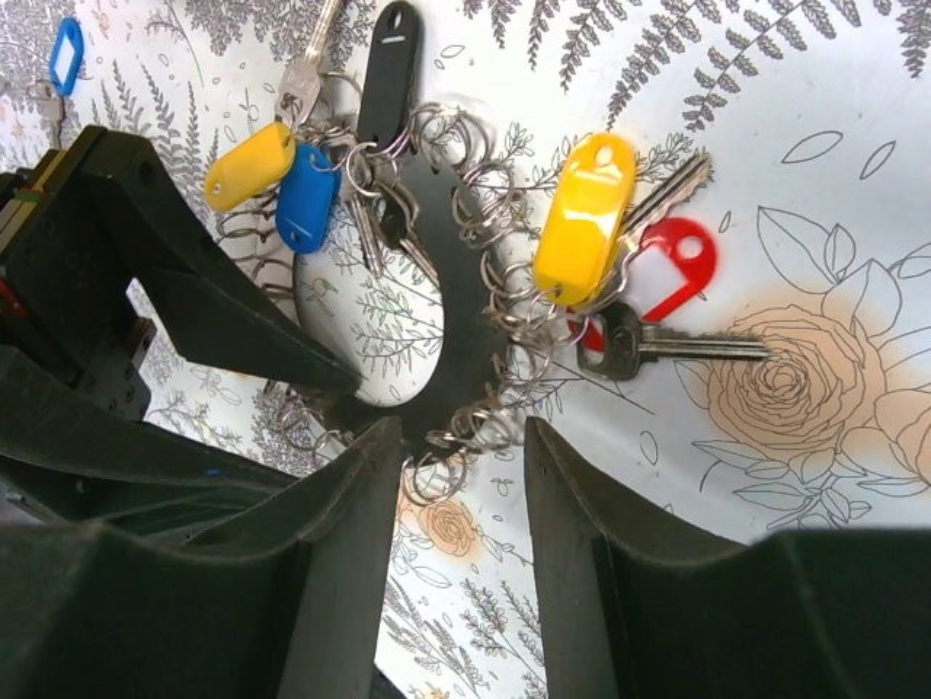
Would pulling the bare silver key located at 634,342 toward the blue plastic tag located at 309,190 mean dragging it to the right in the image?
No.
Which of the image's two halves, right or left, should you print if you want the bare silver key located at 634,342 in the print?
Right.
